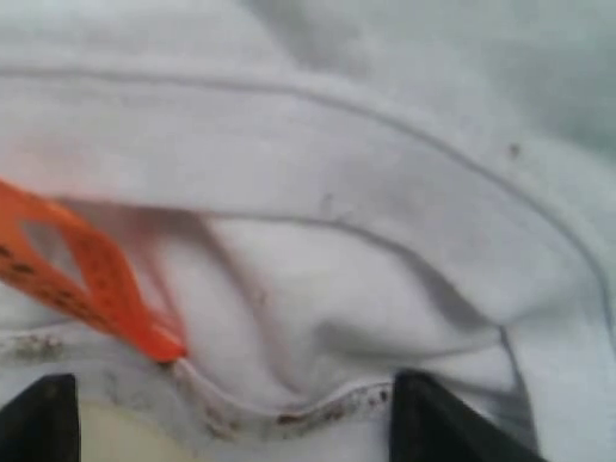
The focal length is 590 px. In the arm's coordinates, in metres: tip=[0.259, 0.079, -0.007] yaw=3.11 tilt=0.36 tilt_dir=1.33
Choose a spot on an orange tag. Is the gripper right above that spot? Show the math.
Orange tag: at (112, 310)
Where the gripper would land: (240, 416)
Error right in the picture ≈ -0.018 m
Error up in the picture ≈ 0.041 m
Picture right, in the arm's axes = (cos(yaw), sin(yaw)) = (cos(3.11), sin(3.11)) = (-1.000, 0.032)
Picture up, in the arm's axes = (-sin(yaw), cos(yaw)) = (-0.032, -1.000)
Move = error right × picture right + error up × picture up = -0.018 × (-1.000, 0.032) + 0.041 × (-0.032, -1.000) = (0.017, -0.042) m
Target = tip + move = (0.259, 0.079) + (0.017, -0.042) = (0.276, 0.037) m
Distance to move = √(0.017² + (-0.042)²) = 0.045 m
Lined up (within 0.02 m)? 0.045 ≥ 0.02, so no
